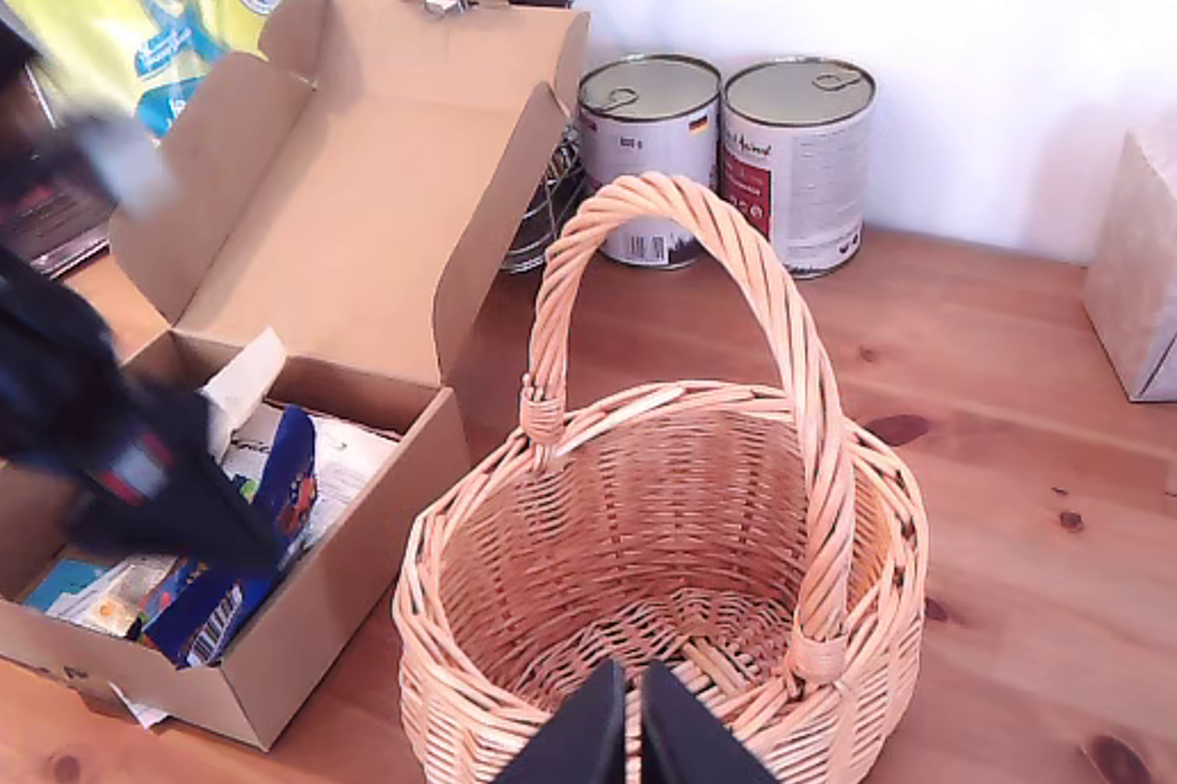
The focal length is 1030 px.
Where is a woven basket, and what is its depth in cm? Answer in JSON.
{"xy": [671, 541], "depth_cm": 51.7}
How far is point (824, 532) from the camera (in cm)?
29.3
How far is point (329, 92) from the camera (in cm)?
70.1
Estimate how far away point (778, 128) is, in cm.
66.4
